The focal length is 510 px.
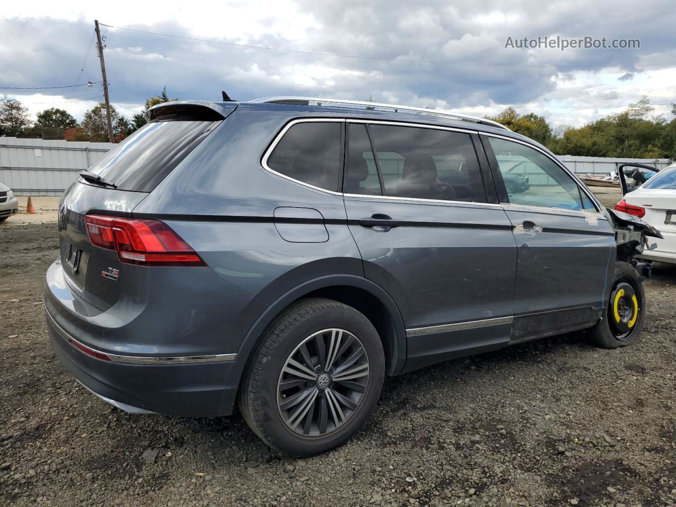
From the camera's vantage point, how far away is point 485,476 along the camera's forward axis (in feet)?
8.17

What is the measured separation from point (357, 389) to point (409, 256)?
0.76 metres

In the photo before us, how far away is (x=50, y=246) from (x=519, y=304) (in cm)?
850

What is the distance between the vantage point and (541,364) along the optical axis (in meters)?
3.95

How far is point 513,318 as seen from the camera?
3352 mm

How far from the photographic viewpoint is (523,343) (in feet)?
13.1

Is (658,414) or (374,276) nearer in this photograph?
(374,276)

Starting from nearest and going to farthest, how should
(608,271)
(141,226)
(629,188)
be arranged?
(141,226)
(608,271)
(629,188)

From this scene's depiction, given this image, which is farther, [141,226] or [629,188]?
[629,188]

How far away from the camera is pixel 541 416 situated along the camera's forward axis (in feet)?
10.1

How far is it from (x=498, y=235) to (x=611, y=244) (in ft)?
4.43

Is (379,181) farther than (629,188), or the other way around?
(629,188)

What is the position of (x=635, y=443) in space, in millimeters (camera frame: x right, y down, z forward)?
(1637, 1044, 2799)

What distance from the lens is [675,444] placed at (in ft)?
9.12

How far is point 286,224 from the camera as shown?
2.41 meters

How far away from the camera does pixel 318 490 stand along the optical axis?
2391 mm

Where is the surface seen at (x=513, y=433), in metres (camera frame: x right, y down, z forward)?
(0.99, 1.02, 2.89)

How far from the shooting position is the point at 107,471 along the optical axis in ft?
8.14

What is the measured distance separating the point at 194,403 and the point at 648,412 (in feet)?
8.98

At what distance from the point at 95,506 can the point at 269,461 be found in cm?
81

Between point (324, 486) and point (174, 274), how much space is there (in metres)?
1.23

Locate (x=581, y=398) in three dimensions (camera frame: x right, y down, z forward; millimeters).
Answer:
(1597, 953, 3334)

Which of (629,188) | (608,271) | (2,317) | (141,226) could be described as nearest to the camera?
(141,226)
